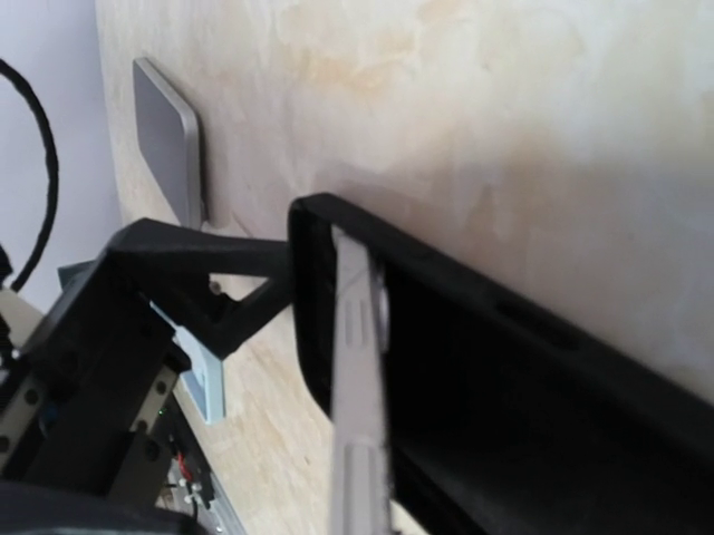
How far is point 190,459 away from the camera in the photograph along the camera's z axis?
548mm

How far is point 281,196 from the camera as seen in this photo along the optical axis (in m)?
0.209

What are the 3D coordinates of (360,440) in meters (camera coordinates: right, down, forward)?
(0.001, 0.023, 0.074)

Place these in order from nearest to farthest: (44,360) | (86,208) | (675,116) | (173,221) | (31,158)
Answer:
1. (675,116)
2. (44,360)
3. (173,221)
4. (31,158)
5. (86,208)

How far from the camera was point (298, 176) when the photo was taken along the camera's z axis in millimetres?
193

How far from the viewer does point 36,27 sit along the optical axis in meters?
0.531

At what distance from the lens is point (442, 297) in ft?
0.433

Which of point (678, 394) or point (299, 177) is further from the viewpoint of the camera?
point (299, 177)

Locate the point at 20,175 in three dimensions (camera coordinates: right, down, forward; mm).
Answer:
(-378, -105, 590)

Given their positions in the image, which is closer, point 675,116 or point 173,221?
point 675,116

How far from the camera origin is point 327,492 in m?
0.245

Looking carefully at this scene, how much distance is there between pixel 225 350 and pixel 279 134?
9.3cm

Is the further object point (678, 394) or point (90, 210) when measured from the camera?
point (90, 210)

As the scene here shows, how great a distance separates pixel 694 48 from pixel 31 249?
71.2cm

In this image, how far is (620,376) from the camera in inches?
3.42

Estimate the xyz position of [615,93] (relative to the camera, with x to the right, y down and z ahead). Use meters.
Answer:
(0.042, -0.028, 0.084)

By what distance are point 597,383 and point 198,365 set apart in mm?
361

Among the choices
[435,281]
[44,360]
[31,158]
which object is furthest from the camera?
[31,158]

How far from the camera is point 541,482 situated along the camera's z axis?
115mm

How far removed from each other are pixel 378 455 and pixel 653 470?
52mm

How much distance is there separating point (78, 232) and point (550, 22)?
676 mm

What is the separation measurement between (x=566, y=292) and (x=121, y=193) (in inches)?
23.17

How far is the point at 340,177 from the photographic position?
168mm
